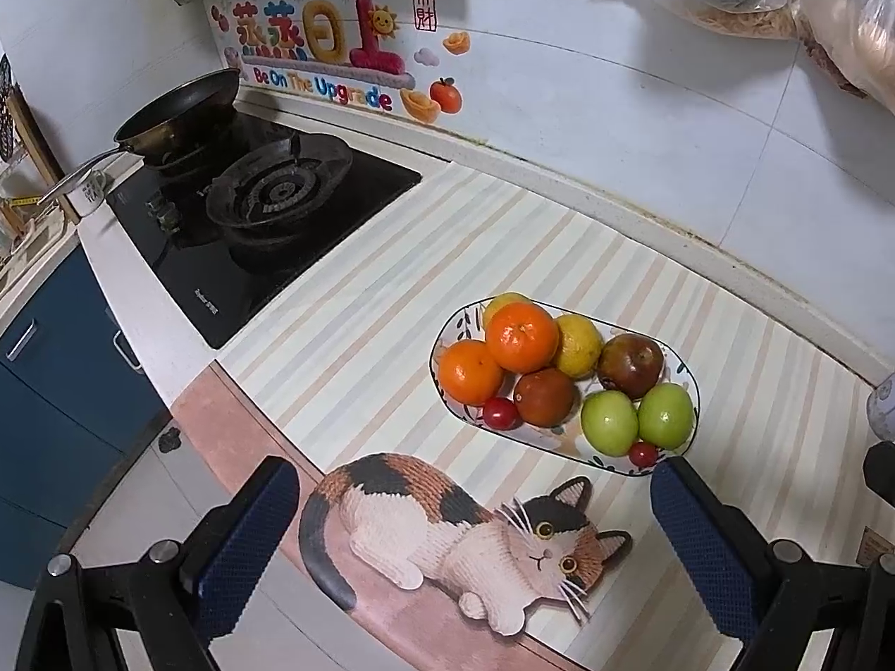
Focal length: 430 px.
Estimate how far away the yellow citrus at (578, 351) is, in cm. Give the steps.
Actual size ≈ 6.2 cm
Opposite edges: (577, 380), (580, 315)
Size in pixels = √((580 - 577)² + (380 - 315)²) = 65 px
Depth = focal length · actual size / size in pixels = 430 · 6.2 / 65 = 41.0 cm
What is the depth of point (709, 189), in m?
0.447
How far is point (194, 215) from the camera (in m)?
0.638
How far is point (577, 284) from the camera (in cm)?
52.2
